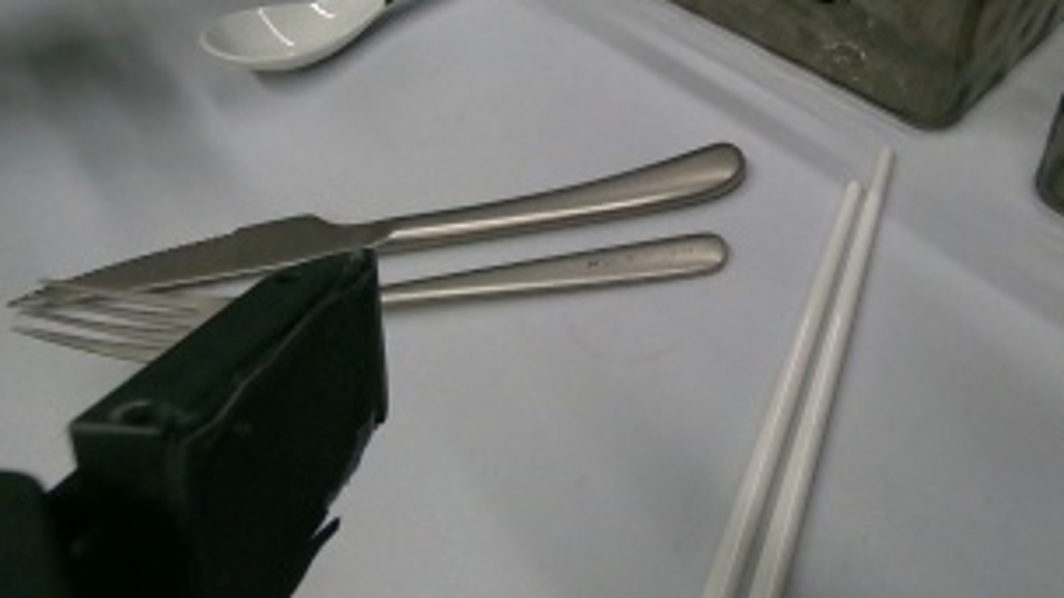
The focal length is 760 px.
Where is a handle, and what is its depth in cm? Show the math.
Position in the image: (698, 176)
Edges: (379, 249), (744, 165)
Span in the image = sqrt((744 - 379)^2 + (249 - 165)^2) = 375 px
True span ≈ 11.3 cm
Distance = focal length * true span / span in the image = 760 * 11.3 / 375 = 22.9 cm
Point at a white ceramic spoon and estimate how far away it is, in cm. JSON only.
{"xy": [271, 40], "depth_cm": 29.6}
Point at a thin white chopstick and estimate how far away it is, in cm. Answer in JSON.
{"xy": [726, 575], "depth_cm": 15.8}
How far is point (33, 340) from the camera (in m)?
0.235
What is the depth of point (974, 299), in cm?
18.9
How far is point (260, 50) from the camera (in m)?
0.294
